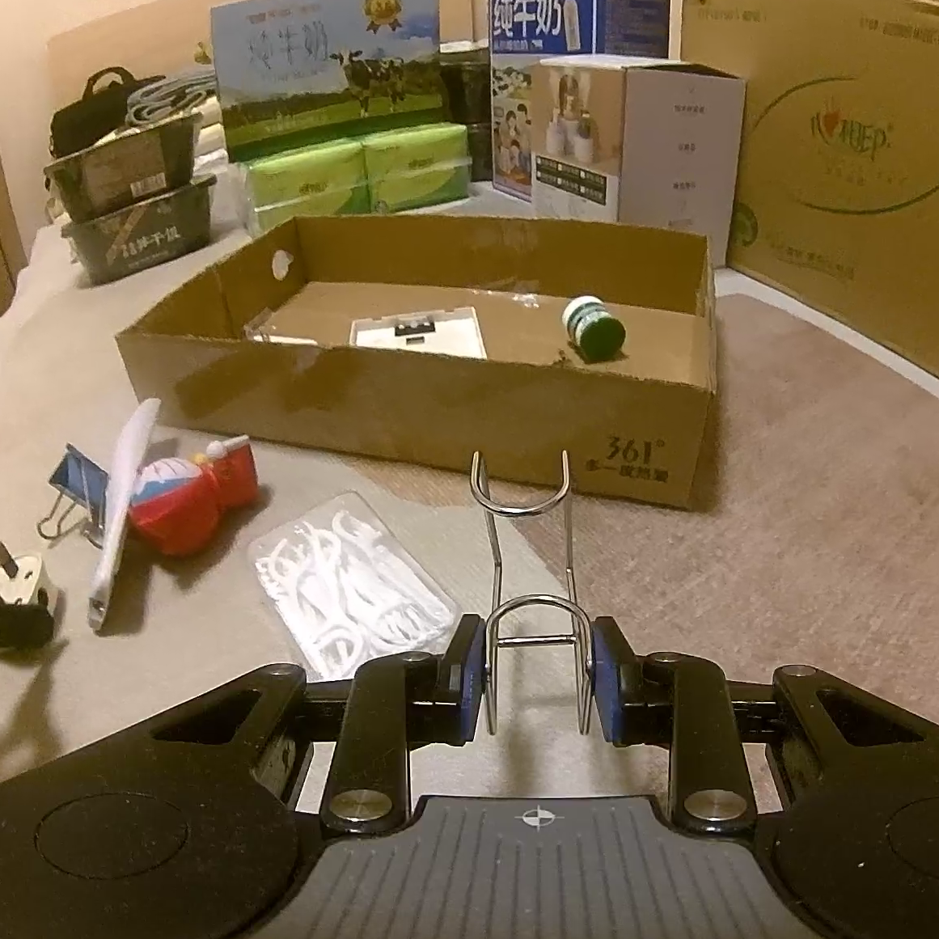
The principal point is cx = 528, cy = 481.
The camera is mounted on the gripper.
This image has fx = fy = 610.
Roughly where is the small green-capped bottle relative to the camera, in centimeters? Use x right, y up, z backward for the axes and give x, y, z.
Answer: [3.3, 9.6, -35.8]
